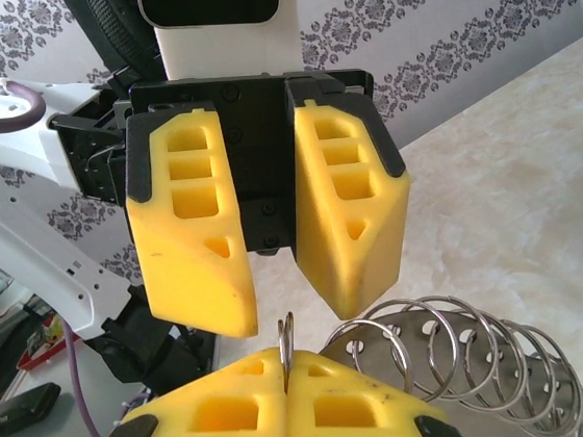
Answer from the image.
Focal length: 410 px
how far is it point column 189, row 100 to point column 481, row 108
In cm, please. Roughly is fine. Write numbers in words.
Sixty-one centimetres
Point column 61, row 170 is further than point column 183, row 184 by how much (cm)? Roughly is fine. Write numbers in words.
Sixteen centimetres
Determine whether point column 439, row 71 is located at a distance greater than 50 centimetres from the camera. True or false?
True
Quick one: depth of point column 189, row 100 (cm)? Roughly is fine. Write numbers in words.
Fourteen centimetres
